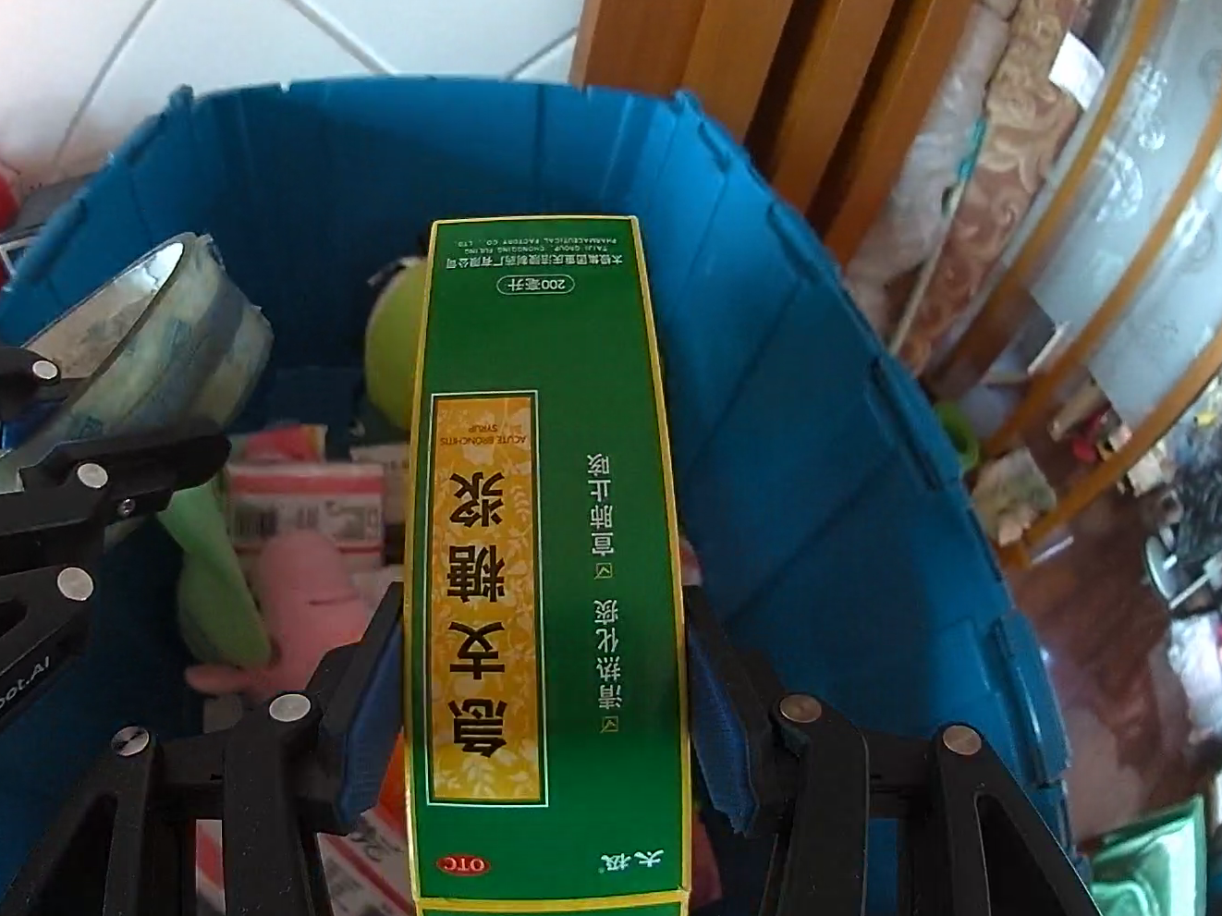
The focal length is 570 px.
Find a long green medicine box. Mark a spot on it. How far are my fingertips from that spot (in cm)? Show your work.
Where the fingertips would meet: at (552, 604), depth ~ 12.9 cm
Long green medicine box: at (549, 557), depth ~ 10.6 cm
Forward = object depth - fingertip depth = 10.6 - 12.9 = -2.3 cm
Right of the fingertips ~ -0.1 cm
Down from the fingertips ~ -1.6 cm
Total distance = sqrt(forward**2 + right**2 + down**2) = sqrt((-2.3)**2 + (-0.1)**2 + (-1.6)**2) = 2.8 cm
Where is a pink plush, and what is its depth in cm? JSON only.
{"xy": [309, 585], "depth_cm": 26.5}
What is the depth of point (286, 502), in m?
0.33
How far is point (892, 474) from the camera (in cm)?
18.9
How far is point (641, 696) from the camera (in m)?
0.10
